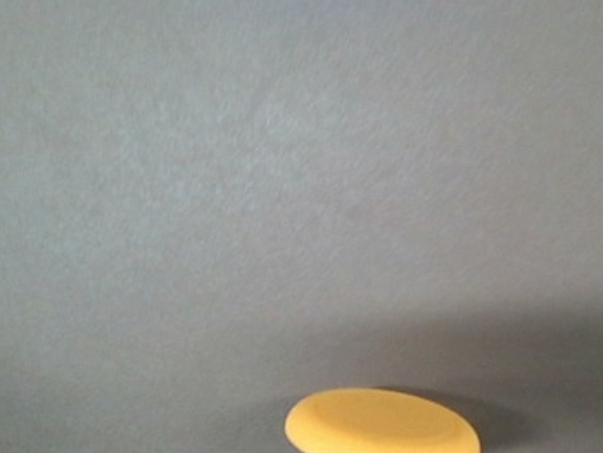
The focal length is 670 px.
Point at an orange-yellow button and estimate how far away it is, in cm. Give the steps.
Position in the image: (386, 441)
Edge pixels: (291, 442), (477, 442)
Apparent size = 477 - 291 = 186 px
Real size ≈ 3.8 cm
Depth = focal length * real size / apparent size = 670 * 3.8 / 186 = 13.7 cm
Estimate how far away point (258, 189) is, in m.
0.16
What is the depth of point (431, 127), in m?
0.16
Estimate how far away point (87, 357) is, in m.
0.17
